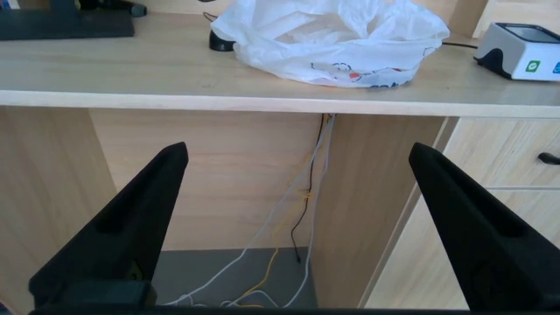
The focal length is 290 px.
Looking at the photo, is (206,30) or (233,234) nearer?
(206,30)

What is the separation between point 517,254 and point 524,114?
44.4cm

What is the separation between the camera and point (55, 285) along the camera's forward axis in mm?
64

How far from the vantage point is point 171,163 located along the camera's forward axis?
109 millimetres

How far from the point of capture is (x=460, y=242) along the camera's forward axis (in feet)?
0.312

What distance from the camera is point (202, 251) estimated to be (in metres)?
1.226

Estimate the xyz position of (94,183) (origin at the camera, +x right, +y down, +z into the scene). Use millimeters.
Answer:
(-557, 60, 866)

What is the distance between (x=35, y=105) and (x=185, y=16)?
0.409 metres

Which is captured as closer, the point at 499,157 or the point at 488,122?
the point at 488,122

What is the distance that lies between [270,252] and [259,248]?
0.057m

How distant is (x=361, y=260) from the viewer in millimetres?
703

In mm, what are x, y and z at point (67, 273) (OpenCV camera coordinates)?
(-49, 26, 66)

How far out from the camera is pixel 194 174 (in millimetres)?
1004

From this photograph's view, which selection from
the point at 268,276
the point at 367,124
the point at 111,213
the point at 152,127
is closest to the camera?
the point at 111,213

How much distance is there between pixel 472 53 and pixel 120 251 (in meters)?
0.707

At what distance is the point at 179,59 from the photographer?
44.8 cm

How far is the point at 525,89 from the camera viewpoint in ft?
1.433

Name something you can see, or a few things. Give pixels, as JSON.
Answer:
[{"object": "bag", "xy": [338, 39]}]
